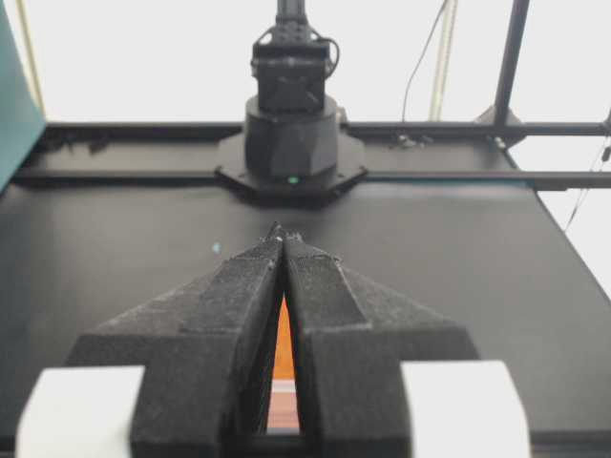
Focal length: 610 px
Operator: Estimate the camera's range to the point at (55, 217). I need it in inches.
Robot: 28.6
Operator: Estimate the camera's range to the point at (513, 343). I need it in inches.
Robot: 21.1
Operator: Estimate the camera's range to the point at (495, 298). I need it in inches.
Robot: 23.3
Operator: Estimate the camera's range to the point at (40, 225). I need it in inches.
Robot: 27.9
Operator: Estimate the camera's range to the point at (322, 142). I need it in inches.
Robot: 29.4
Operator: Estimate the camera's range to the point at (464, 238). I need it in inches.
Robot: 27.0
